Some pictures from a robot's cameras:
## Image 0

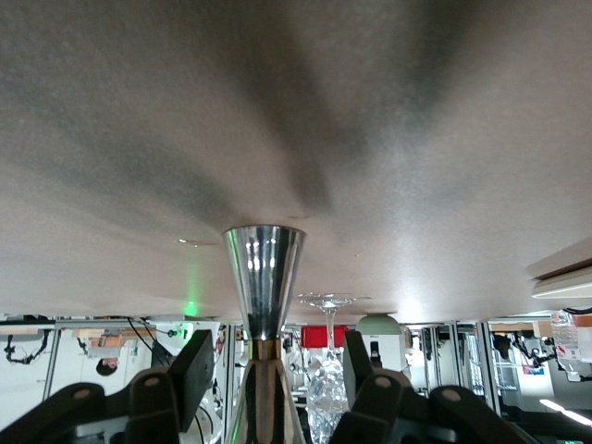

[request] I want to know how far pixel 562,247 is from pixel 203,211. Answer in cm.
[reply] 20.1 centimetres
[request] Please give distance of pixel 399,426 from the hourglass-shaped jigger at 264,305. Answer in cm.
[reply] 7.5 centimetres
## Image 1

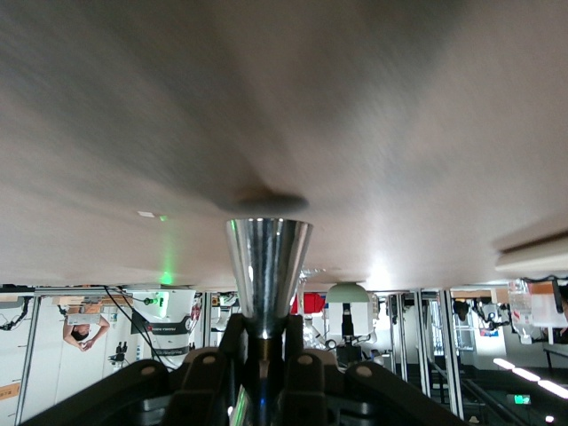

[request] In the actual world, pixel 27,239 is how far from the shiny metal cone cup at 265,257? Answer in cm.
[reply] 19.0 centimetres
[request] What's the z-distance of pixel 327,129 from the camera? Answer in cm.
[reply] 8.5 centimetres
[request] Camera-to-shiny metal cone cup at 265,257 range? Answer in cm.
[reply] 13.3 centimetres
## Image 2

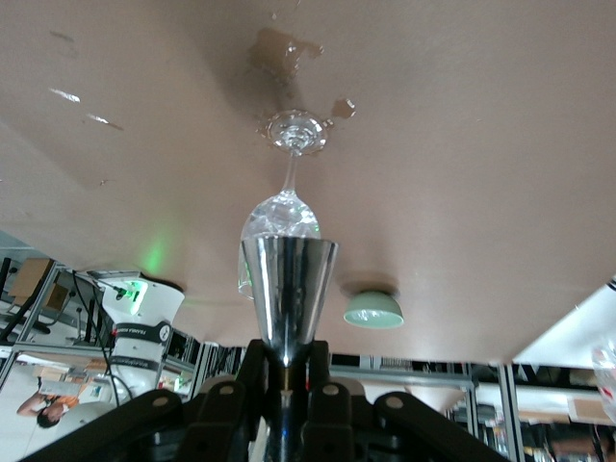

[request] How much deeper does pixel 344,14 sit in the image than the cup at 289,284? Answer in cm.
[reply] 16.4 centimetres
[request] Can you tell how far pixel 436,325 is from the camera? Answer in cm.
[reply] 103.2 centimetres
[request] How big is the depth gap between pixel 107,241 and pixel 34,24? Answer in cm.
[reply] 41.6 centimetres
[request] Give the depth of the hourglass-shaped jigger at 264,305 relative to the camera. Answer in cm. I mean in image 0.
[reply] 15.9 centimetres
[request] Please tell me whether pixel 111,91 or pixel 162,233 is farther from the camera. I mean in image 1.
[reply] pixel 162,233
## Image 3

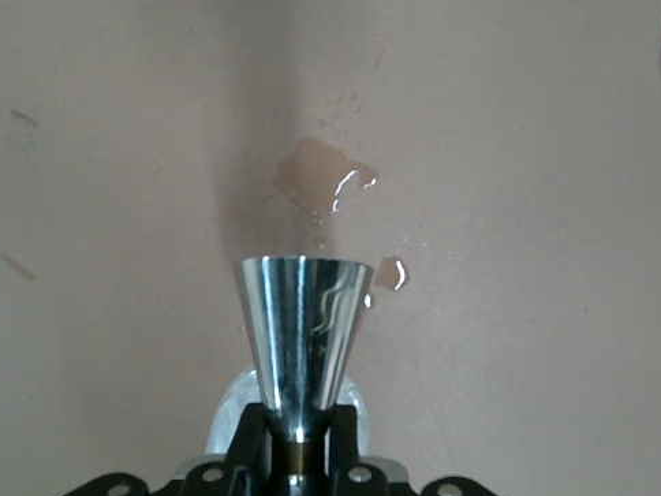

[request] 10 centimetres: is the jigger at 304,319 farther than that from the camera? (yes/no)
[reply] yes
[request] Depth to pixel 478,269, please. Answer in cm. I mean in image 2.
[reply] 69.2 centimetres
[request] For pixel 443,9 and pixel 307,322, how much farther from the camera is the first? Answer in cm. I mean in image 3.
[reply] 18.5 centimetres
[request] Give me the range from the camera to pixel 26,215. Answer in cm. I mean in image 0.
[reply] 13.9 centimetres
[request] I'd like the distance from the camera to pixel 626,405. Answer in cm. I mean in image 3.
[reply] 40.1 centimetres
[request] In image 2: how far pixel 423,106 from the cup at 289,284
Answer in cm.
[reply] 30.6 centimetres
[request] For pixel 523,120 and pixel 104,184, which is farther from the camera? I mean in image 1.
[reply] pixel 104,184
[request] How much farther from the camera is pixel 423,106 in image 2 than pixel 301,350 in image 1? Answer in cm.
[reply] 25.1 centimetres
